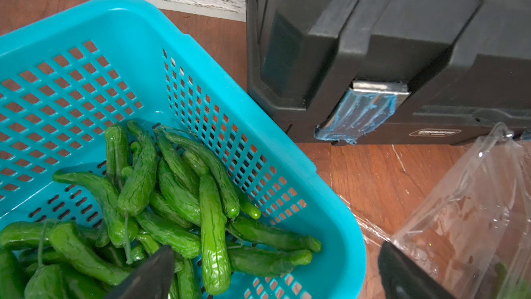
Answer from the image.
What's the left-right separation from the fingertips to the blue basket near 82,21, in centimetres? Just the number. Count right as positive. -14.8
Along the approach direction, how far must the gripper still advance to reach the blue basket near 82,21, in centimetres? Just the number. 11.3
